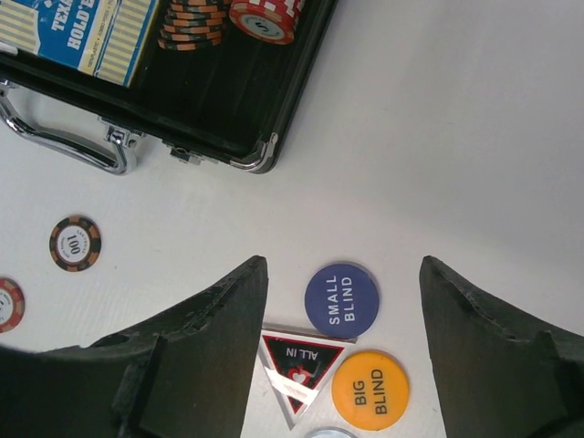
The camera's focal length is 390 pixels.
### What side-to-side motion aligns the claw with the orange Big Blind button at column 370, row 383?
1.5 centimetres to the right

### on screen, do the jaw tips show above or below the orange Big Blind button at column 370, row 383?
above

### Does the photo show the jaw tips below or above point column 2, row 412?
above

